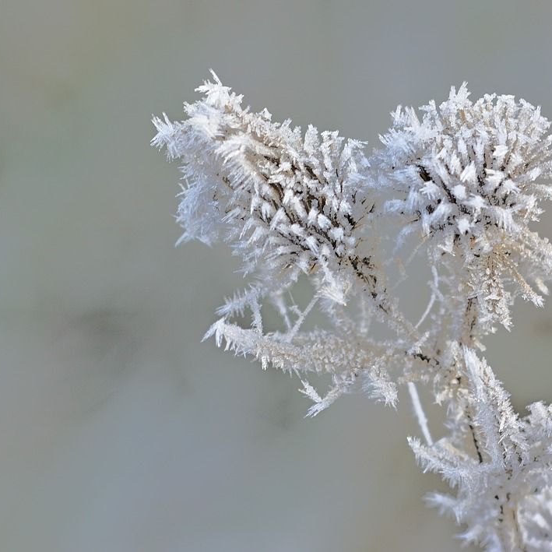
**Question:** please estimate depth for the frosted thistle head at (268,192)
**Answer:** Approx. 9.5 cm.

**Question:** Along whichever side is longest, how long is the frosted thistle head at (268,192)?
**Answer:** Approx. 3.0 cm.

